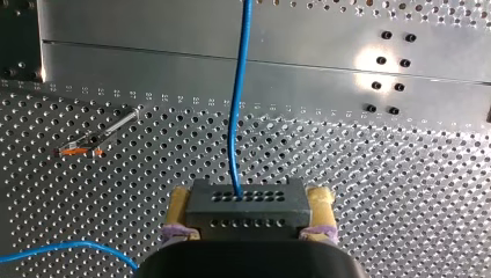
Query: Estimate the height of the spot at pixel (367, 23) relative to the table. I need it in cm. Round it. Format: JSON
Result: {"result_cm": 0}
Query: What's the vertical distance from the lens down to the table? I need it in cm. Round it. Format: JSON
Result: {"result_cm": 45}
